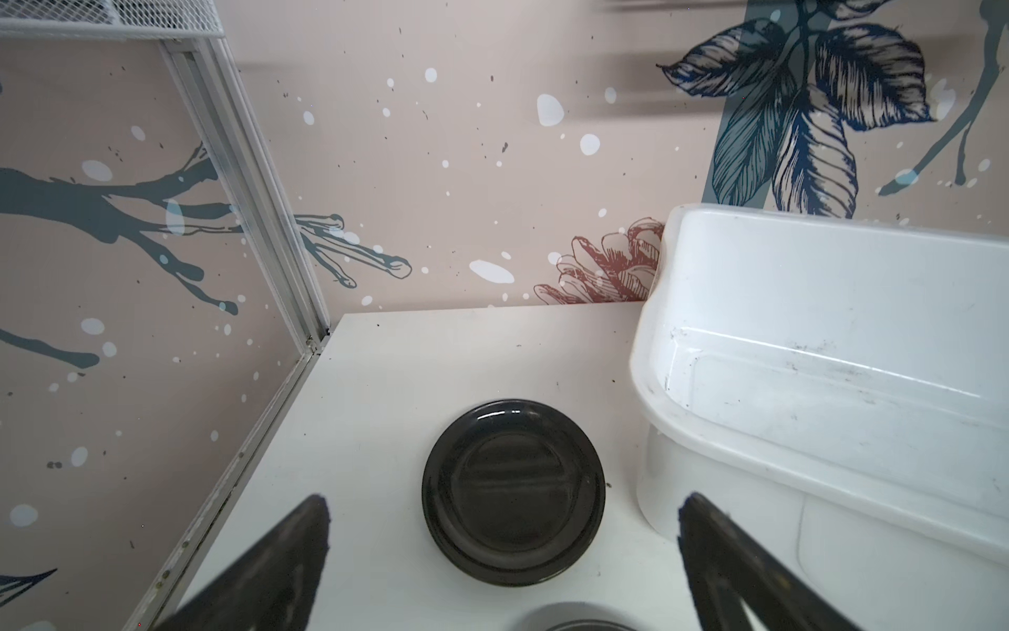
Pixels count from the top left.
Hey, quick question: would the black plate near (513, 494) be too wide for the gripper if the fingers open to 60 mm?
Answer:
Yep.
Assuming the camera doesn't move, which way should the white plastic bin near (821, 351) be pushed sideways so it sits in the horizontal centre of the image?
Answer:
Left.
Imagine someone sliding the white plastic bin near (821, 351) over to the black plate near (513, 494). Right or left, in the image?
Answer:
Left.
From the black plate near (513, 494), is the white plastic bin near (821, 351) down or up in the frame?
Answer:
Up.
